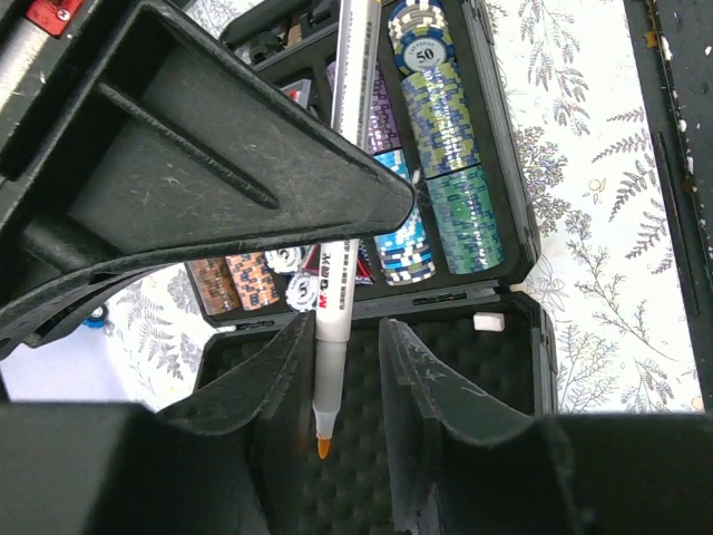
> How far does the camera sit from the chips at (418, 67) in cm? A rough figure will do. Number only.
32
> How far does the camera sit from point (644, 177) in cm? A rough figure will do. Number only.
32
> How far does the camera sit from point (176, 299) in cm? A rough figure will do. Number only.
59
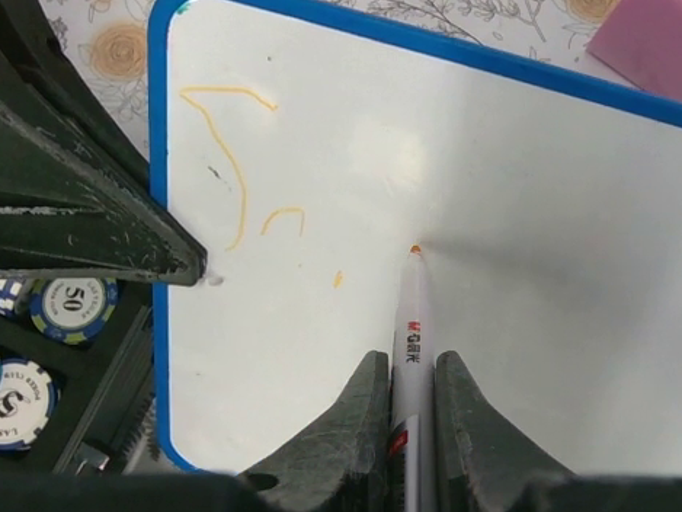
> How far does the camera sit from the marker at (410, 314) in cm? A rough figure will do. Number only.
16
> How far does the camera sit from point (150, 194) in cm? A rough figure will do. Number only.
22
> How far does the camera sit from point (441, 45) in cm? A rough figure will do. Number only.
17
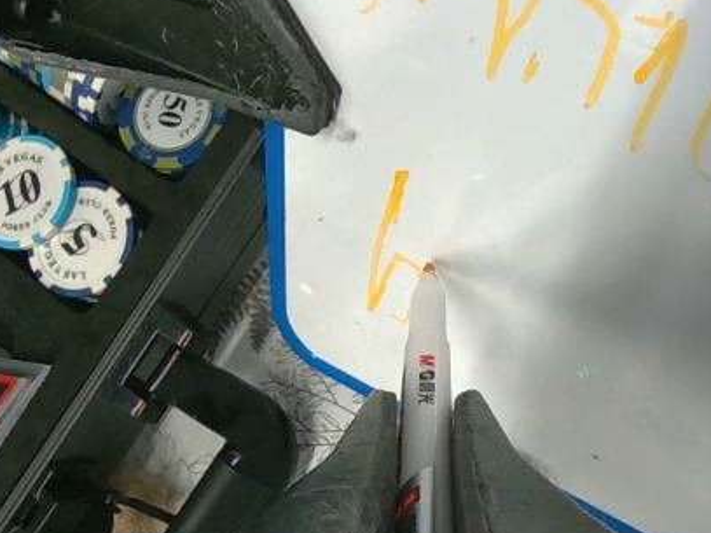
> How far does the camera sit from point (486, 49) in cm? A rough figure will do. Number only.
15
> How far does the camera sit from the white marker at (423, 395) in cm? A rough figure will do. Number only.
14
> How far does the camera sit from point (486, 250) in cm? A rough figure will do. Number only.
18
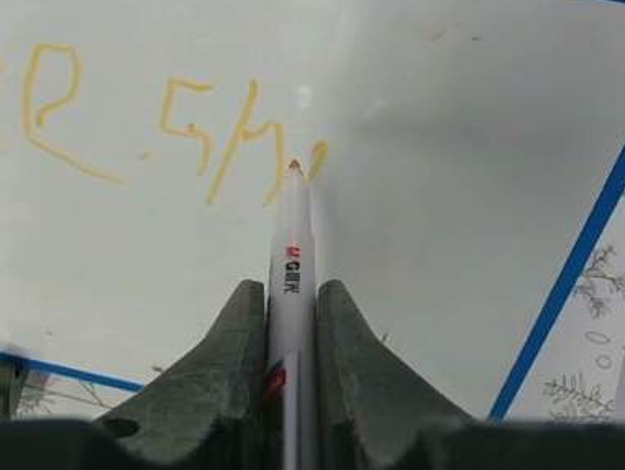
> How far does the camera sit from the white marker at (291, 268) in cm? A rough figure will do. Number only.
14
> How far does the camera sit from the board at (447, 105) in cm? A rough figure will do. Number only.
20
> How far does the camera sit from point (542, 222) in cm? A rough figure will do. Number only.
22
